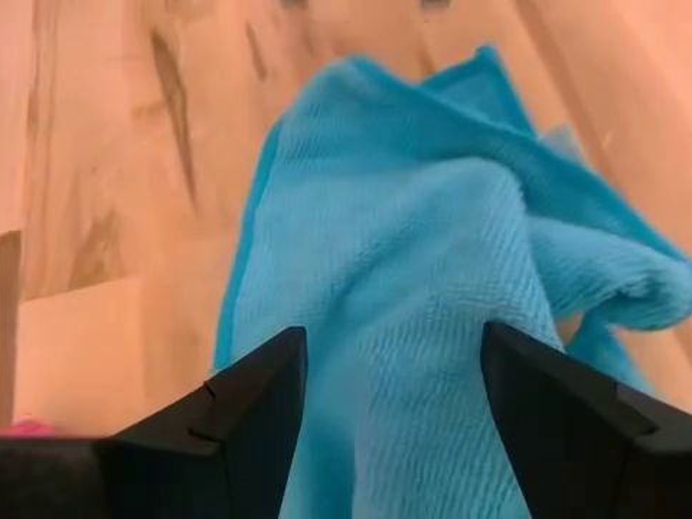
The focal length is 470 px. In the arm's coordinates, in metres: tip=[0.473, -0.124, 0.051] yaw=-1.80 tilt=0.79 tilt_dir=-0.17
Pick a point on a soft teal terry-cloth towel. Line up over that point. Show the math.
Soft teal terry-cloth towel: at (430, 228)
Going straight down, the gripper lands at: (401, 347)
Offset right in the picture ≈ 0.009 m
Offset up in the picture ≈ 0.032 m
Picture right, in the arm's axes = (cos(yaw), sin(yaw)) = (cos(-1.80), sin(-1.80)) = (-0.227, -0.974)
Picture up, in the arm's axes = (-sin(yaw), cos(yaw)) = (0.974, -0.227)
Move = offset right × picture right + offset up × picture up = 0.009 × (-0.227, -0.974) + 0.032 × (0.974, -0.227) = (0.029, -0.016) m
Target = tip + move = (0.473, -0.124) + (0.029, -0.016) = (0.502, -0.140) m
Length of the move = √(0.029² + (-0.016)²) = 0.033 m
Lined up to begin with (within 0.02 m)? 0.033 ≥ 0.02, so no
